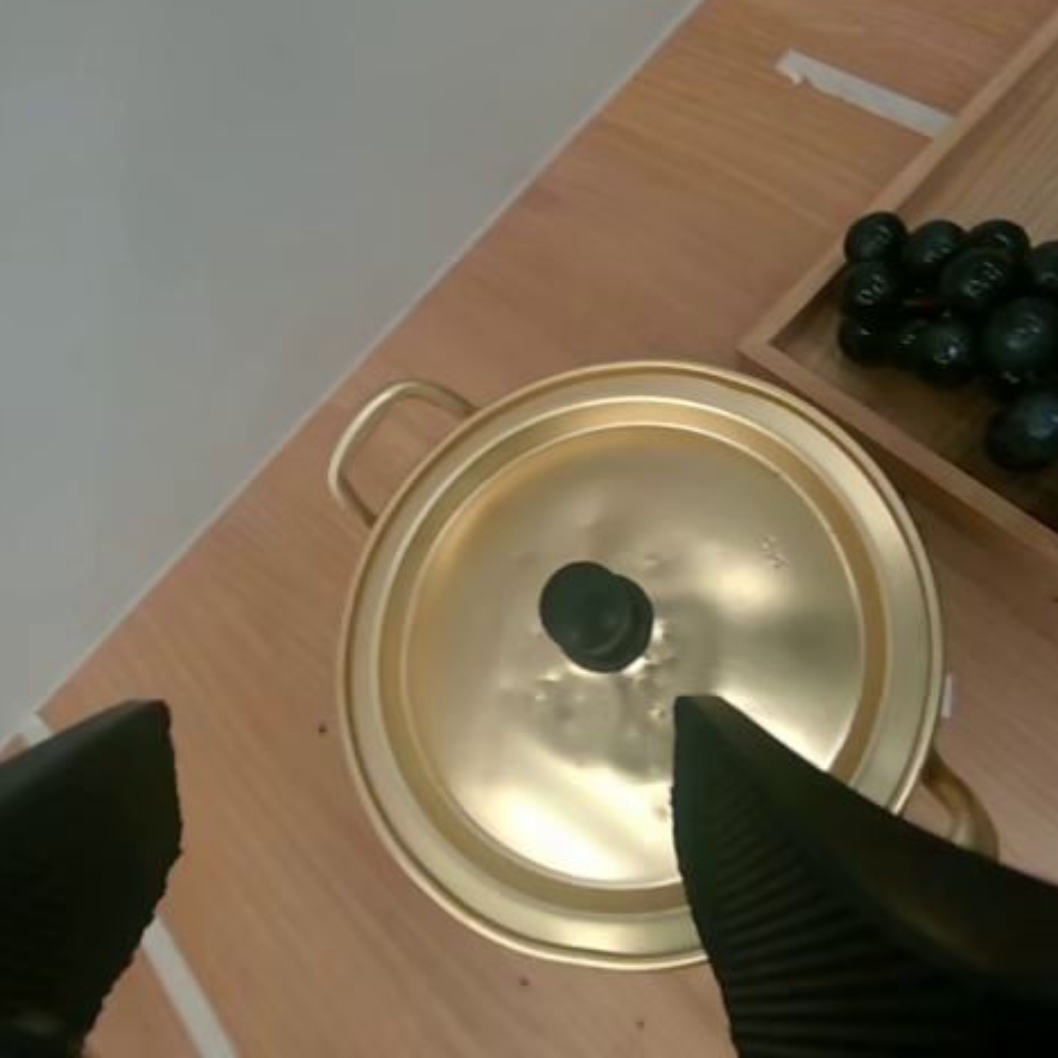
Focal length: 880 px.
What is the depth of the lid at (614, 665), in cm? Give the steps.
Real size ≈ 17.0 cm
Edge pixels: (387, 840), (875, 465)
Apparent size = sqrt((875 - 387)^2 + (840 - 465)^2) = 615 px
Depth = focal length * real size / apparent size = 880 * 17.0 / 615 = 24.3 cm
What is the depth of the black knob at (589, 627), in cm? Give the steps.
Real size ≈ 2.5 cm
Edge pixels: (573, 661), (617, 574)
Apparent size = sqrt((617 - 573)^2 + (661 - 574)^2) = 97 px
Depth = focal length * real size / apparent size = 880 * 2.5 / 97 = 22.7 cm
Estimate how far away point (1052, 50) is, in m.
0.320
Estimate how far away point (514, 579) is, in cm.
26.4
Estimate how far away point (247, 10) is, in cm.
27.8
